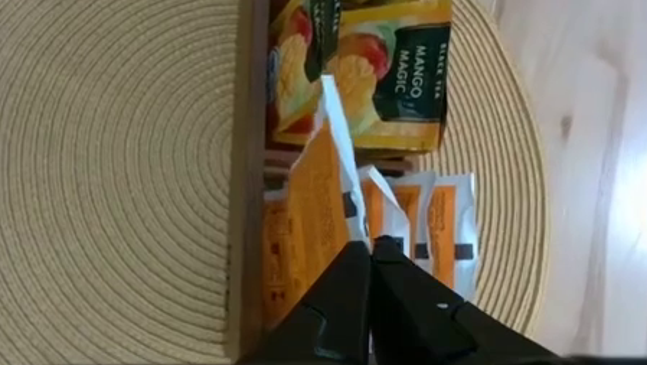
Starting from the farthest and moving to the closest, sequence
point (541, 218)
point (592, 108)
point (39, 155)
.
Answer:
1. point (592, 108)
2. point (541, 218)
3. point (39, 155)

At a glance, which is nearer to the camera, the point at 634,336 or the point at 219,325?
the point at 219,325

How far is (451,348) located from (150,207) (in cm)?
18.8

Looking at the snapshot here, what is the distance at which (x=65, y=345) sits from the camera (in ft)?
0.65

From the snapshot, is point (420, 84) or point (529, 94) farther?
point (529, 94)

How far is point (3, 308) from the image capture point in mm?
195

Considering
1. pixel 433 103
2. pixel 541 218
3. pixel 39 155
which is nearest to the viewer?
pixel 433 103

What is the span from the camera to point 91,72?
0.743 ft

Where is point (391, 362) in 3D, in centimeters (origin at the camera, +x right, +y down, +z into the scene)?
(1.2, 3.3, 8.5)

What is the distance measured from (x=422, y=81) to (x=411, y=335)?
0.14 metres

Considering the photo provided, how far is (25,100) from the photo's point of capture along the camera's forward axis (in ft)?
0.70

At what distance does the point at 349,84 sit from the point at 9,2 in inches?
6.45

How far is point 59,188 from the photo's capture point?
21.2 cm

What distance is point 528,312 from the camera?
0.898 ft

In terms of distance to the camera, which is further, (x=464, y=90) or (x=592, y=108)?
(x=592, y=108)

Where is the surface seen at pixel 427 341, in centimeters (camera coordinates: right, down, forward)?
(1.4, 2.2, 6.5)

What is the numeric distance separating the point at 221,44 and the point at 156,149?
66mm

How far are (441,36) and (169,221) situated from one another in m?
0.15

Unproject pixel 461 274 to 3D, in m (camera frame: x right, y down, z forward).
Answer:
(0.055, 0.037, 0.185)

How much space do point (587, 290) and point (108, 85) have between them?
30.0cm

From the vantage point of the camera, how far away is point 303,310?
7.2 cm

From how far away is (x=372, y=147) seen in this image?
19.8 cm

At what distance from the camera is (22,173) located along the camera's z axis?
0.684 feet
